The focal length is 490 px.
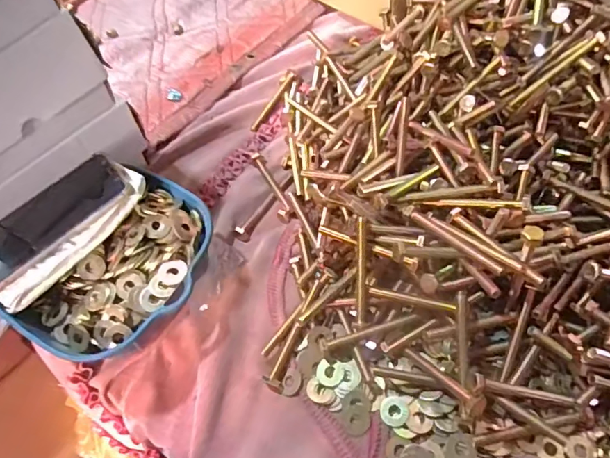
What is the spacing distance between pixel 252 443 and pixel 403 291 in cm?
19.5

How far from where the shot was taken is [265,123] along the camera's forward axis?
635mm

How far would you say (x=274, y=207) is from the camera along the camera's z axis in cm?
54.9

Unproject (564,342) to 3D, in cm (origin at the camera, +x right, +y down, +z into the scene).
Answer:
(22.1, 9.6, 40.3)

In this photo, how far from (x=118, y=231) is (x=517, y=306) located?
0.378 meters

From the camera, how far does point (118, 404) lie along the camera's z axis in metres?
0.452

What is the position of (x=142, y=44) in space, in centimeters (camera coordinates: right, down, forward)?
(-24.5, -27.7, 74.8)

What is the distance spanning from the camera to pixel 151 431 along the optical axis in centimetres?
43.6

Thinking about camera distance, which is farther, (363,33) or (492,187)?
(363,33)

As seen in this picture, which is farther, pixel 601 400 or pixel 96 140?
pixel 96 140

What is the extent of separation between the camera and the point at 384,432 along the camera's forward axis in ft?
1.357

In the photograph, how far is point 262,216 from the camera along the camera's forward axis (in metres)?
0.545

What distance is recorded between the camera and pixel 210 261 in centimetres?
49.0

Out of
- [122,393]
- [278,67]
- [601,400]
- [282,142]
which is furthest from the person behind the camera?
[278,67]

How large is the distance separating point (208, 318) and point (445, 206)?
0.828ft

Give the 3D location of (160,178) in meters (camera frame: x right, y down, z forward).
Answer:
(-0.144, -0.049, 0.489)

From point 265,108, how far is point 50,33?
272mm

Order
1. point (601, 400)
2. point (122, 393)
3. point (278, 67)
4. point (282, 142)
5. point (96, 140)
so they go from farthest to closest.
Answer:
point (278, 67) → point (282, 142) → point (96, 140) → point (122, 393) → point (601, 400)

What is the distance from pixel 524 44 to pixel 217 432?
0.500 meters

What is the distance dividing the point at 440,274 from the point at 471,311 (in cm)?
4.3

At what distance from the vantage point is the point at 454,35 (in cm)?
51.6

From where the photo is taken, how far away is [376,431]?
16.31 inches

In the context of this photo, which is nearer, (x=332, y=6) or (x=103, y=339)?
(x=103, y=339)
